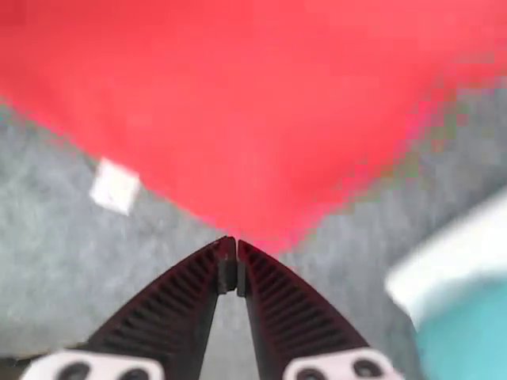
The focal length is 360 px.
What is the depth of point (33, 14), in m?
0.150
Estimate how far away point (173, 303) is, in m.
0.097
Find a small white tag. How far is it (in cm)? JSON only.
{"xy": [116, 190], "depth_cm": 18.5}
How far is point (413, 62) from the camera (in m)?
0.156
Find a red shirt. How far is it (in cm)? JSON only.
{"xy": [237, 104], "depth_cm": 16.5}
